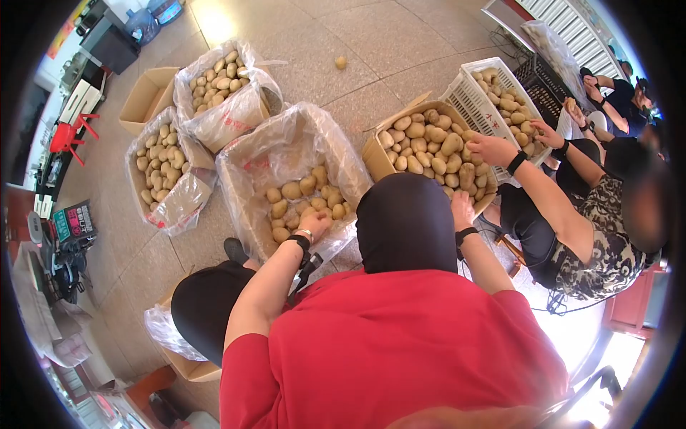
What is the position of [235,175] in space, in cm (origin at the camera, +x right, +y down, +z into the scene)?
(-32.2, -11.7, 59.4)

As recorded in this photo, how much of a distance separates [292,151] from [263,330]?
25.91 inches

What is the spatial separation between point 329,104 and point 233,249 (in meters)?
0.691

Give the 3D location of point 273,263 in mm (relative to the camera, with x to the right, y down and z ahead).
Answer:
(-130, 90, 388)

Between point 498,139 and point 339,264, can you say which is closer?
point 498,139

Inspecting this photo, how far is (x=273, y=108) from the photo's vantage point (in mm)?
860

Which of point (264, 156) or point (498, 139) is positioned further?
point (264, 156)

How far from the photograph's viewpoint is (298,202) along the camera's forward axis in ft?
2.493

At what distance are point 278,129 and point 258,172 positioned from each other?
0.189m

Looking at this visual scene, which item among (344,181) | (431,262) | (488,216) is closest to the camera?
(431,262)

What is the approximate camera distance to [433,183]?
33.5cm

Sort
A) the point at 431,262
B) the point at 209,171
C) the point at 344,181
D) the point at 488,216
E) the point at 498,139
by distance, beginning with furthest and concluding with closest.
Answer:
the point at 488,216 > the point at 209,171 > the point at 344,181 > the point at 498,139 > the point at 431,262

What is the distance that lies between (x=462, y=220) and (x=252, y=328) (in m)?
0.532

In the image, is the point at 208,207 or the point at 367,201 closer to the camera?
the point at 367,201

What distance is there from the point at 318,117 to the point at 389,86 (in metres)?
0.470

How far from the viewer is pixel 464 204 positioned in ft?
1.773

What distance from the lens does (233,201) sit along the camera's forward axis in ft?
1.981

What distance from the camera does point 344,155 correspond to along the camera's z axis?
59.4 cm

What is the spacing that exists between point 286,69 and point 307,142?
492 mm

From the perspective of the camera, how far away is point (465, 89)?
65.6 cm

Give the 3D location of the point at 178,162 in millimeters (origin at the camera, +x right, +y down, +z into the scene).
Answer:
(-616, -196, 633)

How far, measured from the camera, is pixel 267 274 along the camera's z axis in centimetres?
36.2

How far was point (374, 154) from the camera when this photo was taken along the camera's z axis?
65.8cm
